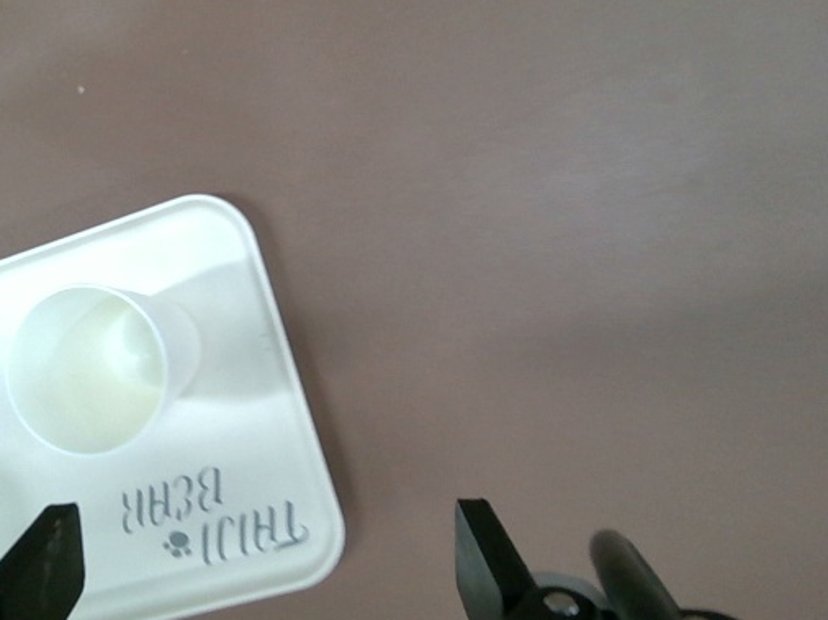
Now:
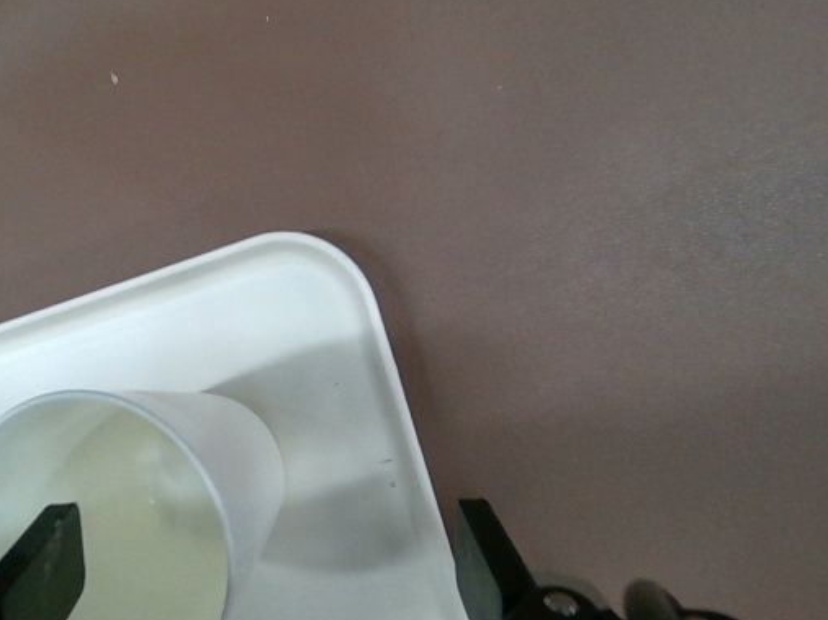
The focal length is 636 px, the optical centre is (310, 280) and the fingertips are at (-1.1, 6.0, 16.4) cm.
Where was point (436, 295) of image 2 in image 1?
[293, 233]
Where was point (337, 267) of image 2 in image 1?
[231, 216]
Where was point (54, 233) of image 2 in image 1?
[42, 195]
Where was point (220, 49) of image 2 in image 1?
[153, 72]
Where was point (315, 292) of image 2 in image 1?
[218, 232]
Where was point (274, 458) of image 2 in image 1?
[194, 336]
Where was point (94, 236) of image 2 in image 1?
[70, 197]
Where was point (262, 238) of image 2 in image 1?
[183, 198]
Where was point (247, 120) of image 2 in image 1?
[172, 120]
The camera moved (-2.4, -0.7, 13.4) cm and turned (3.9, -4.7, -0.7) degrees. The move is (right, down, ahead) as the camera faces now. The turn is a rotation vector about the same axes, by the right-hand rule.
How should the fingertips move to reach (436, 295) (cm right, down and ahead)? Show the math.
In image 1: (293, 233)
Lens distortion: small
Corrected for the turn = (293, 233) rotated by (-3.9, 4.7, 0.7) degrees = (346, 276)
Parallax in x = 346 - 436 = -90 px
Pixels from centre = 346 - 310 = 36 px
Depth = (focal length * move right - pixels from centre * move ahead) / parallax = (636 * (-2.4) - 36 * 13.4) / (-90) = (-1526.4 - 482.4) / (-90) = -2008.8 / (-90) = 22.3 cm
Right of the camera = (x - centre x) * depth / focal length = (436 - 310) * 22.3 / 636 = 4.4 cm
Down from the camera = (y - centre y) * depth / focal length = (295 - 280) * 22.3 / 636 = 0.5 cm
Offset = (right, down, depth) - fingertips = (4.4, 0.5, 22.3) - (-1.1, 6.0, 16.4) = (5.5, -5.5, 5.9) cm
If I closed now, would that point be between the fingertips? no
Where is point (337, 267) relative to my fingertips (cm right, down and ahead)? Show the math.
In image 1: (231, 216)
Lens distortion: small
Corrected for the turn = (231, 216) rotated by (-3.9, 4.7, 0.7) degrees = (284, 259)
Parallax in x = 284 - 337 = -53 px
Pixels from centre = 284 - 310 = -26 px
Depth = (focal length * move right - pixels from centre * move ahead) / parallax = (636 * (-2.4) - (-26) * 13.4) / (-53) = (-1526.4 - (-348.4)) / (-53) = -1178 / (-53) = 22.2 cm
Right of the camera = (x - centre x) * depth / focal length = (337 - 310) * 22.2 / 636 = 0.9 cm
Down from the camera = (y - centre y) * depth / focal length = (267 - 280) * 22.2 / 636 = -0.5 cm
Offset = (right, down, depth) - fingertips = (0.9, -0.5, 22.2) - (-1.1, 6.0, 16.4) = (2.0, -6.5, 5.8) cm
If I closed now, would that point be between the fingertips? no
